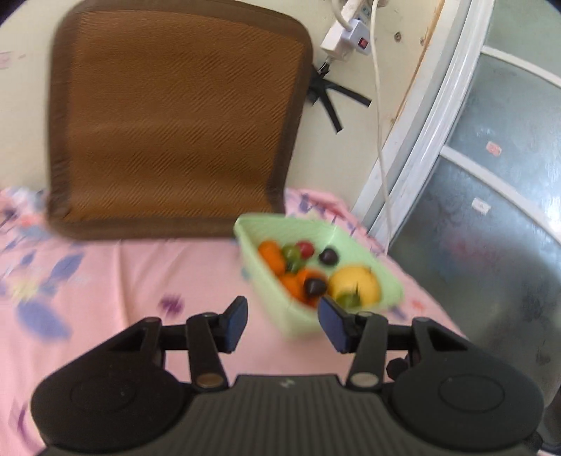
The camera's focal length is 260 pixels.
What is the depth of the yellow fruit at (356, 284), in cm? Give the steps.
True span ≈ 5.9 cm
Opposite edges: (330, 276), (380, 291)
Span in the image = √((380 − 330)² + (291 − 276)²) = 52 px
Depth = focal length × true span / span in the image = 260 × 5.9 / 52 = 29.5 cm
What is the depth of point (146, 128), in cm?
28.9
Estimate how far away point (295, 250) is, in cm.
33.6
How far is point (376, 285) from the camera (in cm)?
27.4
